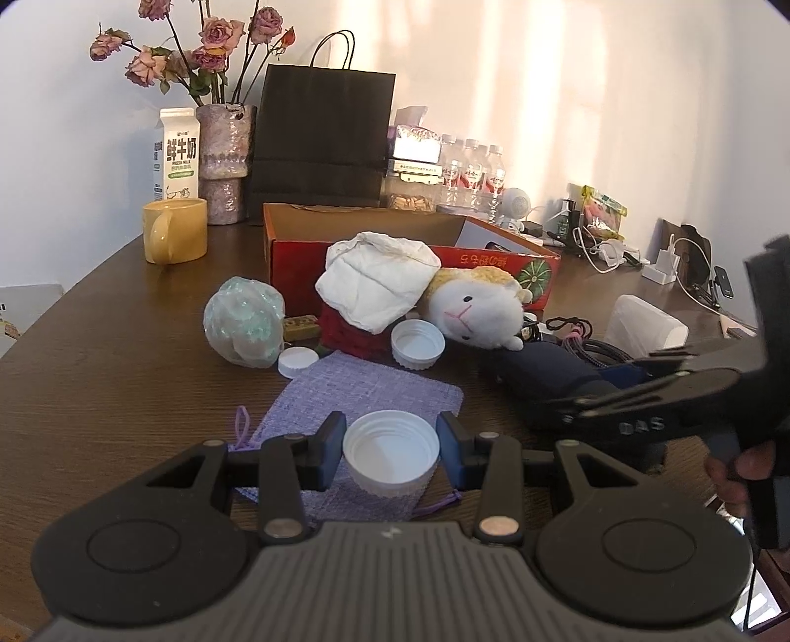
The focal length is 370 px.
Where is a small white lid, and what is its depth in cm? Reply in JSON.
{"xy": [297, 361], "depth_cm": 25.2}
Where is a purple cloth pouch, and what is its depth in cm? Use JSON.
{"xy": [366, 400], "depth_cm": 21.2}
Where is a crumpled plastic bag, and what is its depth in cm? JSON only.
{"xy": [245, 329], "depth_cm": 23.0}
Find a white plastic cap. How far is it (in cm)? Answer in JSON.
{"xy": [391, 458], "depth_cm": 14.0}
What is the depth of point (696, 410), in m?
0.121
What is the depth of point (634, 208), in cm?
101.8
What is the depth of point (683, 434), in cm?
12.7
